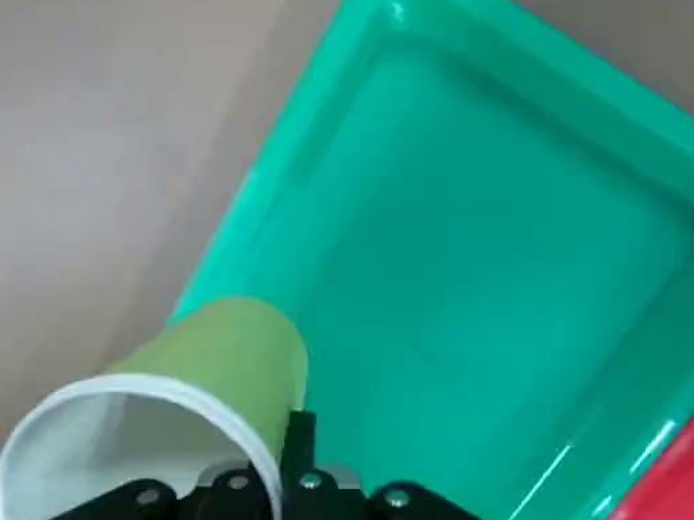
point x=444, y=438 distance from point x=593, y=361 (mm) ... 97
point x=155, y=224 to point x=291, y=496 dist (mm) ... 221
point x=593, y=361 depth value (mm) ... 306
farther item, point x=444, y=438 vs point x=291, y=496 ... point x=444, y=438
point x=431, y=51 range from camera (mm) ... 271
point x=640, y=476 depth (mm) ... 281
point x=394, y=217 z distance from camera (mm) ... 289
